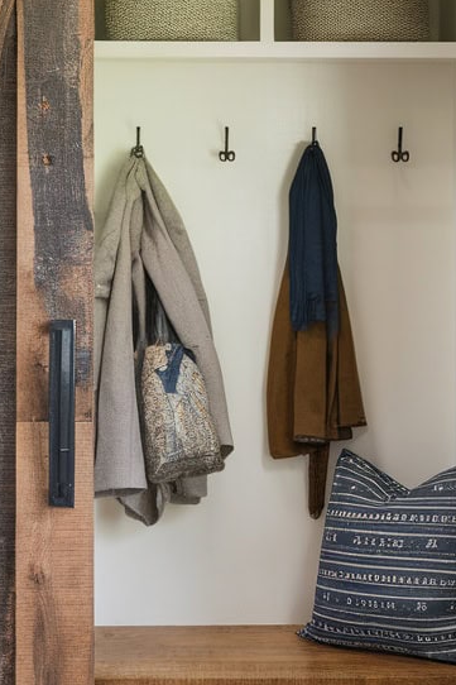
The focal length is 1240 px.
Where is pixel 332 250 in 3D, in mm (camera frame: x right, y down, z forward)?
(258, -227, 3087)

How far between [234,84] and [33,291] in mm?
939

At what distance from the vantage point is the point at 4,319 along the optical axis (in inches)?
98.5

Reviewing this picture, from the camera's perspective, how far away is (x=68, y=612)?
2.51 meters

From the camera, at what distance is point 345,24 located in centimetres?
306

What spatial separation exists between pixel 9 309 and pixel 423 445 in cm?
122

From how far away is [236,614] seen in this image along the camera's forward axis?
124 inches

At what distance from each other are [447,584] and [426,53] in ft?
4.17

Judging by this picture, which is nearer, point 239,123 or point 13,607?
point 13,607

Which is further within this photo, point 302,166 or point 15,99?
point 302,166

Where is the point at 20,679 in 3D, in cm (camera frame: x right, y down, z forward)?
(-42, 68, 250)

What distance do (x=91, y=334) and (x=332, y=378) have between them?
81cm

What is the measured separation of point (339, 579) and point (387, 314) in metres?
0.71

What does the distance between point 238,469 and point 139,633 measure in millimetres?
479

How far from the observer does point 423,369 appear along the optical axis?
10.5 feet

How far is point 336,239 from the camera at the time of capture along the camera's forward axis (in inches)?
124

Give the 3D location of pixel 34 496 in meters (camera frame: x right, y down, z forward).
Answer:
(-0.39, 0.31, 2.49)

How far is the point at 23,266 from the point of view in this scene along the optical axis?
8.16 ft

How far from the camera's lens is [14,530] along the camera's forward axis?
2.51m

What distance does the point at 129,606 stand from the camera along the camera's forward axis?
314cm

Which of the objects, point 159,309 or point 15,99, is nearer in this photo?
point 15,99
